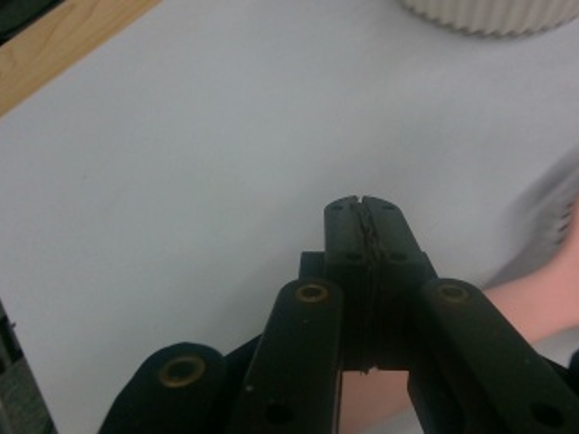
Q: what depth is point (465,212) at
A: 15.9 centimeters
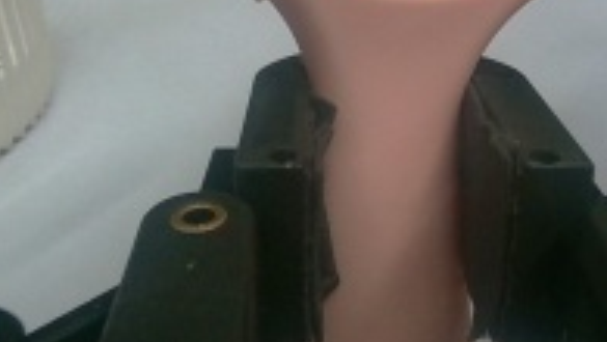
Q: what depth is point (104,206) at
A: 23.8 centimeters
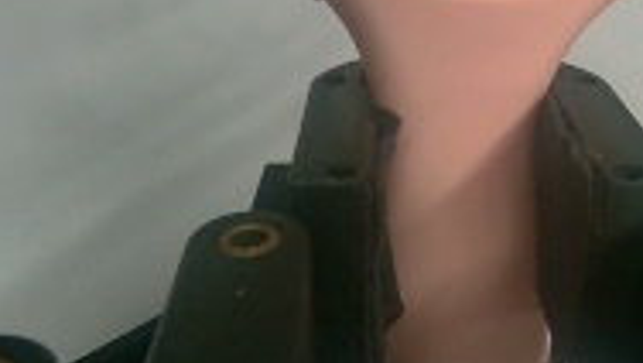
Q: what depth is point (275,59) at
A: 20.1 centimeters
